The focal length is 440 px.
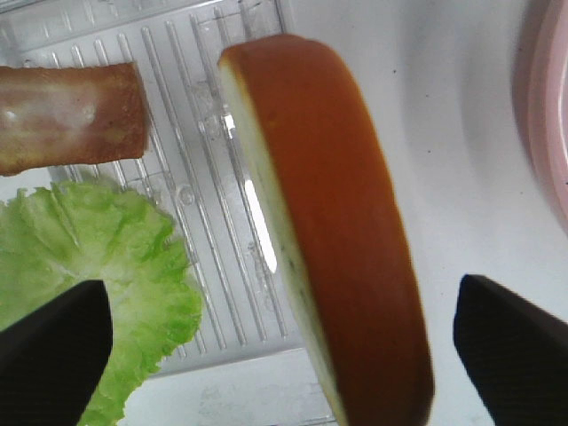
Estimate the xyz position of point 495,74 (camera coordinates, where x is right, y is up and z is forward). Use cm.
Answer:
(9.5, 5.3, 19.7)

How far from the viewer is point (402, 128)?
204 millimetres

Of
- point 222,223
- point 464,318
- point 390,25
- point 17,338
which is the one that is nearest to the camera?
point 17,338

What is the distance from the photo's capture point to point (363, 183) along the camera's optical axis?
70mm

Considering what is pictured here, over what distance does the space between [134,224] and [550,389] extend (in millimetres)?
178

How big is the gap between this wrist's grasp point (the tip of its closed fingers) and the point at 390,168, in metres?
0.110

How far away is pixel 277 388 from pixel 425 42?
7.43 inches

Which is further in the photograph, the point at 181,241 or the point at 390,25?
the point at 181,241

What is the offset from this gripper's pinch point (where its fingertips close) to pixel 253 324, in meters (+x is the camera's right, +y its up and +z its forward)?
(-0.015, -0.036, 0.108)

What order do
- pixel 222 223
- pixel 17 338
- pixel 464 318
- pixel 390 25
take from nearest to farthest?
pixel 17 338 < pixel 464 318 < pixel 390 25 < pixel 222 223

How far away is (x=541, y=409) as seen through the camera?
87 millimetres

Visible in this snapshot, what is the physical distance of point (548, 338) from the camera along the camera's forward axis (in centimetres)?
8.5

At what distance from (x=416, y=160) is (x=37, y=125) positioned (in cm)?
17.2

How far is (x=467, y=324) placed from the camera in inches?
4.54

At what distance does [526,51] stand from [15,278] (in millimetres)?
234

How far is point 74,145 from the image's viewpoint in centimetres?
20.1

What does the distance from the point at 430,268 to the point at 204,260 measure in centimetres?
11.3

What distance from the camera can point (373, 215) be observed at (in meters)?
0.070

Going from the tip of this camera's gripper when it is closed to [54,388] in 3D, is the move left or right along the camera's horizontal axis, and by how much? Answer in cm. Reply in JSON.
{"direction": "left", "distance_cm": 4.8}

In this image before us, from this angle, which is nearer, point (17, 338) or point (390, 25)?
point (17, 338)

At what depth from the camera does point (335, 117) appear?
0.072 metres

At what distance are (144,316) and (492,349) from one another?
6.65 inches

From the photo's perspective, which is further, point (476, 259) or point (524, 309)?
point (476, 259)

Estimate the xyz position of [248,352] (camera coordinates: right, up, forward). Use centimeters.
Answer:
(-1.8, -8.4, 23.3)

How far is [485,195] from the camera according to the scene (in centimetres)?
21.0

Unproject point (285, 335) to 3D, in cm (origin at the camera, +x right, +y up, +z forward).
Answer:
(0.2, -7.4, 22.9)

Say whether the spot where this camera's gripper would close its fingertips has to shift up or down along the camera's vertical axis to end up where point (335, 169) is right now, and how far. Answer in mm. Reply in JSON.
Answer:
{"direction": "up", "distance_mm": 36}
